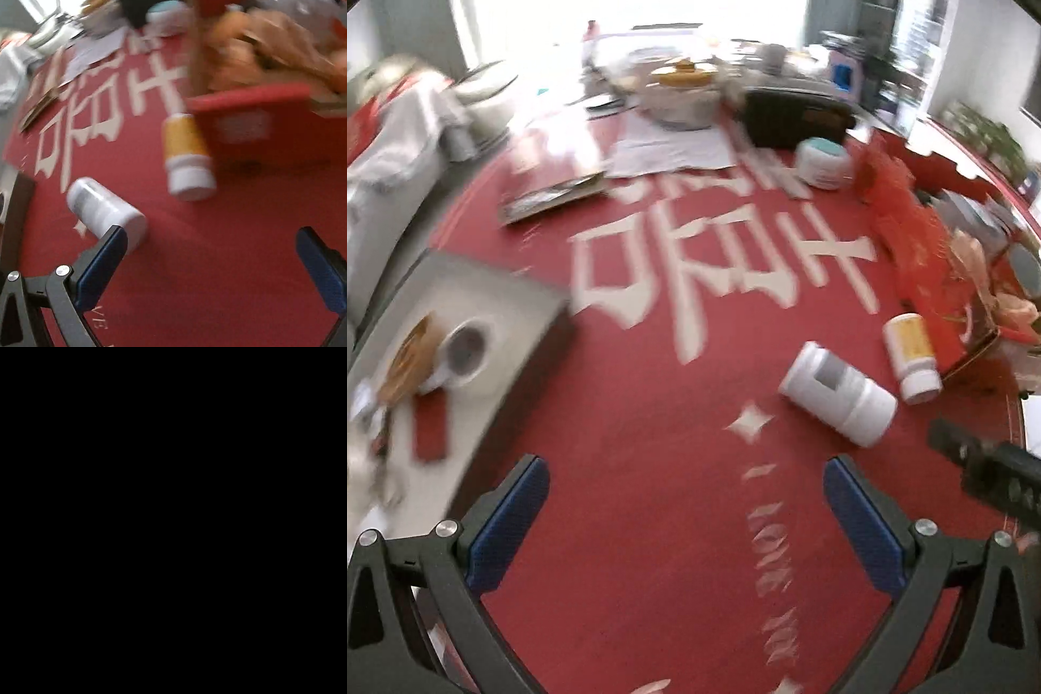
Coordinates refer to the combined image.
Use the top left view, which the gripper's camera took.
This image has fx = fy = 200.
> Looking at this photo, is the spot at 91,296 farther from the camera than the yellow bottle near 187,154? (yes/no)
no
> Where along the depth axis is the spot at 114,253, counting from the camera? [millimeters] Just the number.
97
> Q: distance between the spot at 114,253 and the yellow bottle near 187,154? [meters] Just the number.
0.078
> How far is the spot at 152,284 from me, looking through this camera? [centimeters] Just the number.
14.5
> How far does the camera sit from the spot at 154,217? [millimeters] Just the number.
165
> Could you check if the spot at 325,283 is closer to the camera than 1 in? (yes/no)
no
